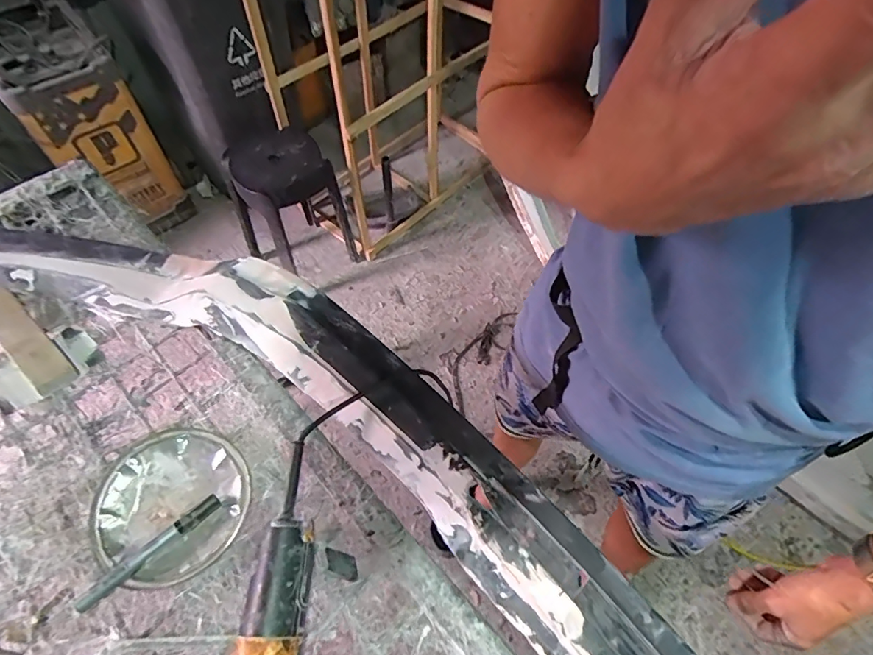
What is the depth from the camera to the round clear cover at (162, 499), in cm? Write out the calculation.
Edges: (90, 508), (249, 508)
True span across the line of sight ~ 16.5 cm
Apparent span = 249 - 90 = 159 px
Focal length ~ 470 px
Distance from the camera = focal length * true span / apparent span = 470 * 16.5 / 159 = 48.8 cm
